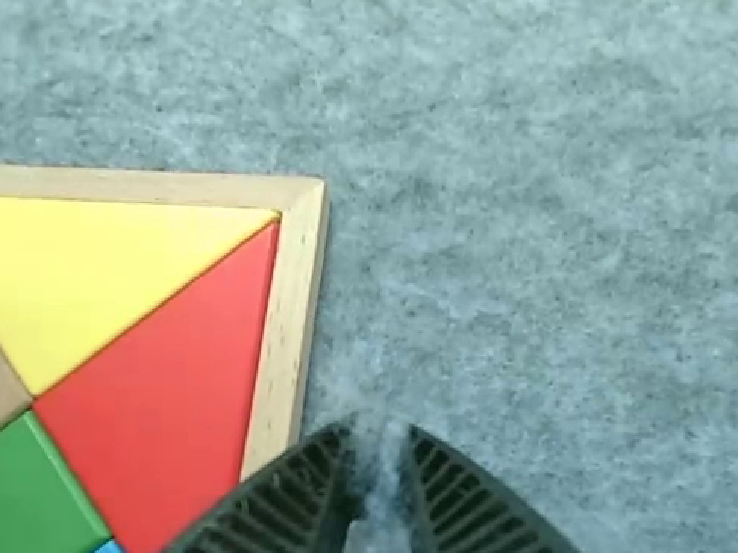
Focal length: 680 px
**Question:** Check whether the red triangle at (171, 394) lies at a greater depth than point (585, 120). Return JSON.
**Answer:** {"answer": false}

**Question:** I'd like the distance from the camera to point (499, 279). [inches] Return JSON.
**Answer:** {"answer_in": 6}

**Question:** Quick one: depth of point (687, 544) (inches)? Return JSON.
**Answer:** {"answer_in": 5}

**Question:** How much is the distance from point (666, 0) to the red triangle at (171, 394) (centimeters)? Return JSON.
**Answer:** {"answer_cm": 17}

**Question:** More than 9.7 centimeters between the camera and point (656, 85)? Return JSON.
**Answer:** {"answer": true}

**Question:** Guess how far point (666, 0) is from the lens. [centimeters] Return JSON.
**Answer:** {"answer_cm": 19}

